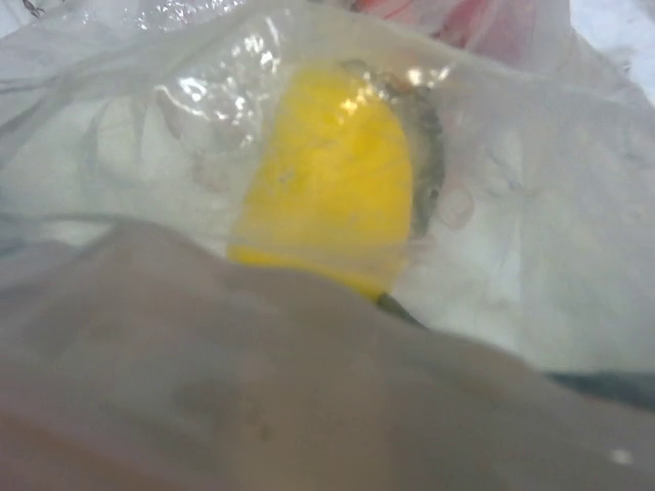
Distance from the point at (31, 33) to the point at (153, 18)?
[a] 7.6 cm
[b] 14.3 cm
[a]
I want to know how far the point at (610, 48) is from the point at (44, 39).
[a] 69.2 cm
[b] 19.7 cm
[c] 37.0 cm
[d] 10.5 cm
[c]
Depth reading at the point at (31, 33)?
[a] 25.0 cm
[b] 12.6 cm
[a]
Kindly provide the distance between the point at (167, 26) and the point at (107, 34).
[a] 1.8 cm
[b] 3.8 cm
[b]
The point at (167, 26) is how far from the camera?
[a] 25.4 cm
[b] 40.5 cm
[a]
